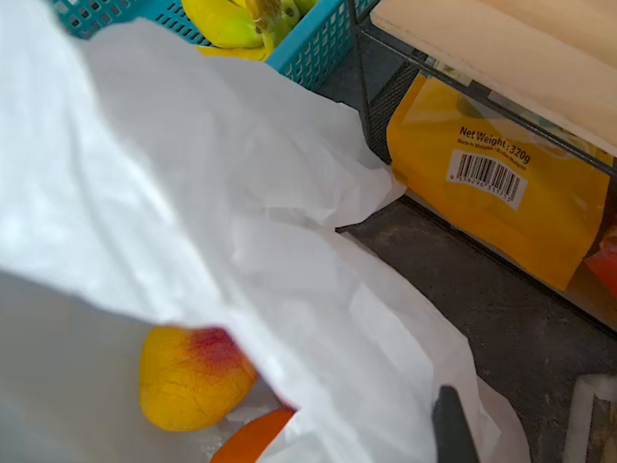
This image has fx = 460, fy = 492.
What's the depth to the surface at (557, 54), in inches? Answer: Approximately 7 in.
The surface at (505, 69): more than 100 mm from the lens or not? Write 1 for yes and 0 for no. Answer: 1
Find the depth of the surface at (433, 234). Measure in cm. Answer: Approximately 34 cm.
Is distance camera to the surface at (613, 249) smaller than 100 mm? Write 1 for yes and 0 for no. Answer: 0
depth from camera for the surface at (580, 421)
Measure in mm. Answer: Approximately 266 mm.
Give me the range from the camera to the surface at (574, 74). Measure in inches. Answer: Approximately 7 in.
